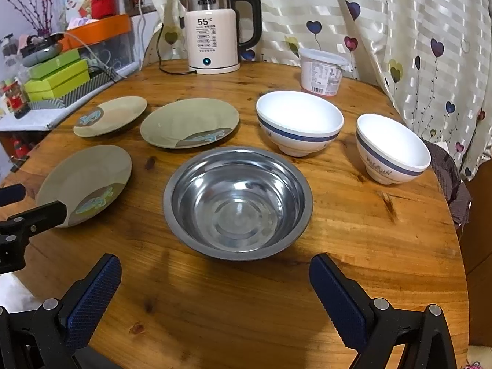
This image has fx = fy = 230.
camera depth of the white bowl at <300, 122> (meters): 0.282
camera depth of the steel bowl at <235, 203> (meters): 0.230
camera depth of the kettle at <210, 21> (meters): 0.435
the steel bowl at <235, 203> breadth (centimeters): 12.7
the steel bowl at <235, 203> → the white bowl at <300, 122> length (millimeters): 153
